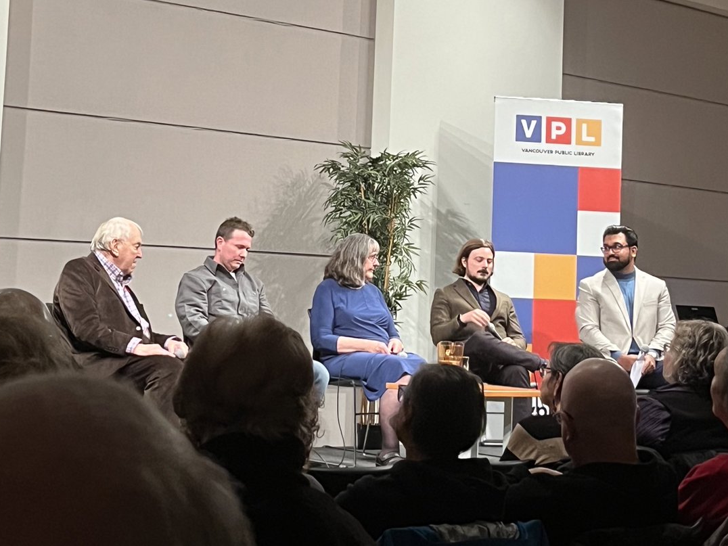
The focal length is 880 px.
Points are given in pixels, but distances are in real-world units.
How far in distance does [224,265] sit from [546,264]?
96.3 inches

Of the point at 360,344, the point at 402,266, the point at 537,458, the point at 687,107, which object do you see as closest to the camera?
the point at 537,458

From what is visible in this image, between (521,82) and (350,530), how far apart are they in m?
6.03

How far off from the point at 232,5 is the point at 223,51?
1.08 ft

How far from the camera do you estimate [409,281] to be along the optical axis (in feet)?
20.1

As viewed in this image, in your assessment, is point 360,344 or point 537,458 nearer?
point 537,458

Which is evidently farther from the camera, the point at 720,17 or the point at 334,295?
the point at 720,17

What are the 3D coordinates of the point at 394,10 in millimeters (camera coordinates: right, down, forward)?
(222, -1933, 6502)

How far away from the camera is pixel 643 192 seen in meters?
7.66

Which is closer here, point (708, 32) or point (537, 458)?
point (537, 458)

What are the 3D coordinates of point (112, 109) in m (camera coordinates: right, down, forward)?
(-1.57, -1.02, 5.54)

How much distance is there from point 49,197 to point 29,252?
1.13ft

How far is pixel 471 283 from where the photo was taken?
5.60 m

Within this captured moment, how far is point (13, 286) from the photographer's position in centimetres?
528

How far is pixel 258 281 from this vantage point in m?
5.25

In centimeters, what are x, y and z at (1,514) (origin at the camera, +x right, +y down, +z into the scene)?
(-14, 9, 34)

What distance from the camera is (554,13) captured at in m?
7.14

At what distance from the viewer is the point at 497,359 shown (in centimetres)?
528

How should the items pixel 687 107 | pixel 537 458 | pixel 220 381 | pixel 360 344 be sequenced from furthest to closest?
pixel 687 107
pixel 360 344
pixel 537 458
pixel 220 381

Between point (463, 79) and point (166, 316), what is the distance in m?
2.90

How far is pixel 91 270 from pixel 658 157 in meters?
5.33

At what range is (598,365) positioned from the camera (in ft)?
6.81

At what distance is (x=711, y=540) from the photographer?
1.55 metres
